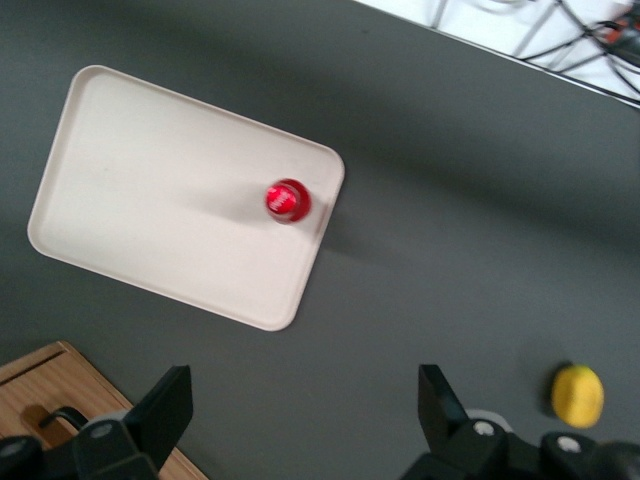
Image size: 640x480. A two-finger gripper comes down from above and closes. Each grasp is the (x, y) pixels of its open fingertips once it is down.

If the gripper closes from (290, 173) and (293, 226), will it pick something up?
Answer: Yes

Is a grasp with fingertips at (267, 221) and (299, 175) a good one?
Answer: Yes

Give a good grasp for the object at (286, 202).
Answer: [[285, 232], [291, 167]]

